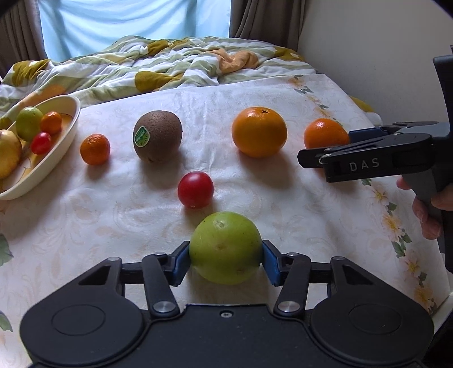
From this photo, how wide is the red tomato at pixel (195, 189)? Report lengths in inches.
1.2 inches
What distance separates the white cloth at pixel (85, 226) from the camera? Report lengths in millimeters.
163 millimeters
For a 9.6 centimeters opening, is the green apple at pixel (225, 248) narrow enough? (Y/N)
Y
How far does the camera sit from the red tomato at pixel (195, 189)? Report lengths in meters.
0.168 meters
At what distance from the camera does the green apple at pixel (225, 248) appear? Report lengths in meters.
0.117 meters
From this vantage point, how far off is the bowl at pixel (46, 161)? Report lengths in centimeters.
16.1 centimeters
